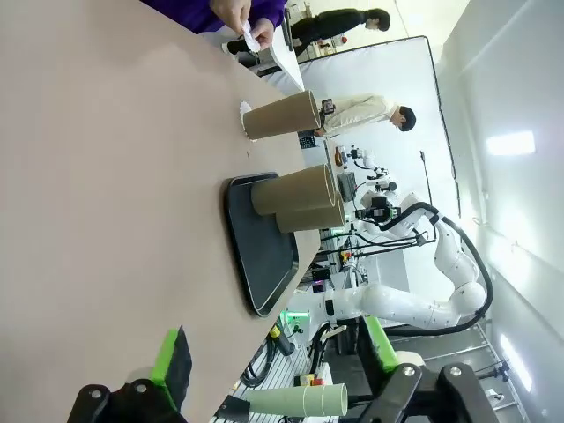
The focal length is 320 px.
**Question:** Distance of the point at [208, 247] from the lens? Report lengths in m.
**Answer:** 0.458 m

**Question:** Is the point at [471, 175] more remote from the camera than the point at [270, 306]? (yes/no)
**Answer:** yes

**Question:** depth of the point at [77, 281]
Report lengths in m.
**Answer:** 0.230 m

**Question:** which one closer to camera, the point at [540, 167] or the point at [474, 164]?
**Answer:** the point at [540, 167]

**Question:** If I'm looking through this camera, how far away is the point at [18, 311]? Report lengths in m.
**Answer:** 0.169 m

